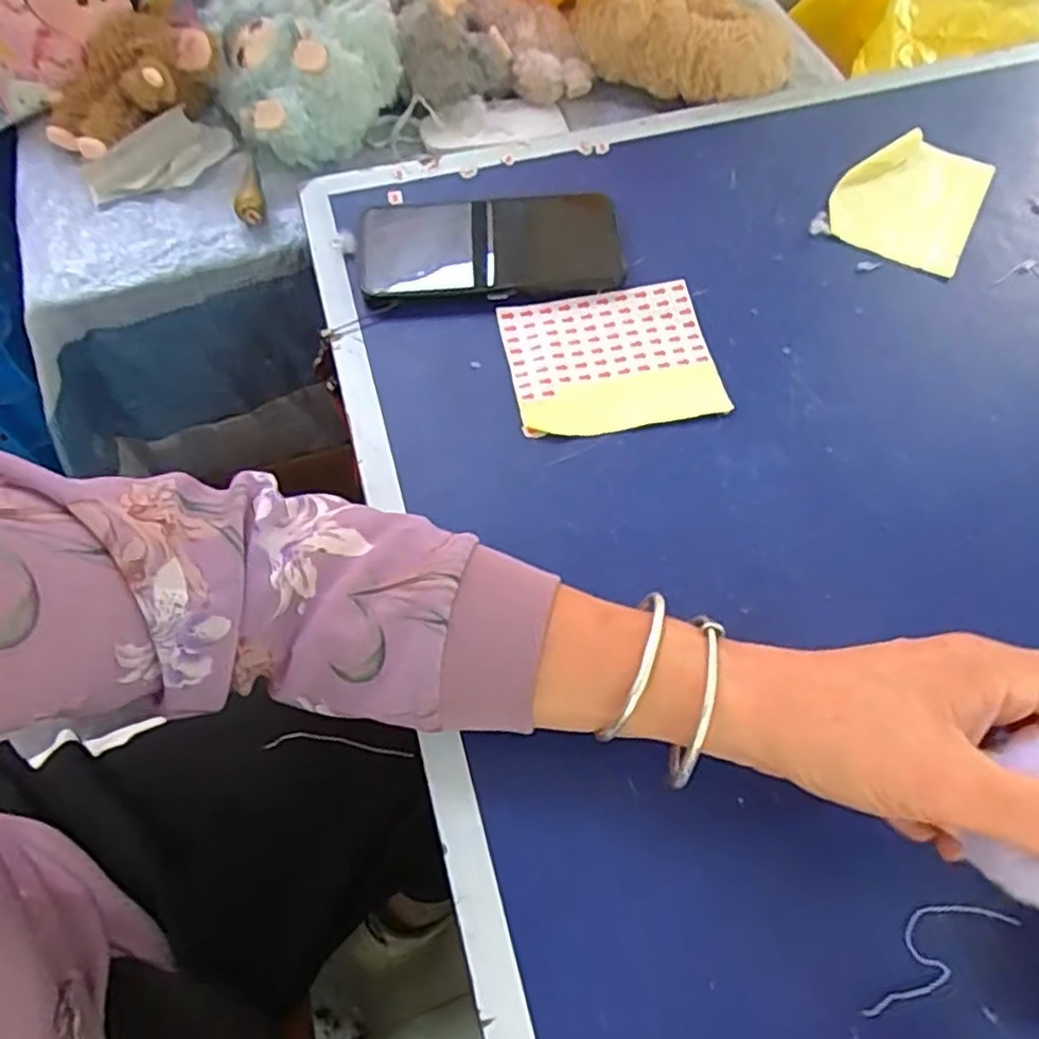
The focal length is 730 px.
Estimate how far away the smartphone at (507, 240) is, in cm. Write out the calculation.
Opposite edges: (356, 260), (621, 242)
Real size across the view ≈ 17.4 cm
Size in pixels = √((621 − 356)² + (260 − 242)²) = 266 px
Distance from the camera = focal length × real size ÷ size in pixels = 730 × 17.4 ÷ 266 = 47.8 cm
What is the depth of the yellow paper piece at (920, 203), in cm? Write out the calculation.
Opposite edges: (833, 187), (967, 240)
Real size across the view ≈ 9.9 cm
Size in pixels = √((967 − 833)² + (240 − 187)²) = 144 px
Distance from the camera = focal length × real size ÷ size in pixels = 730 × 9.9 ÷ 144 = 50.2 cm
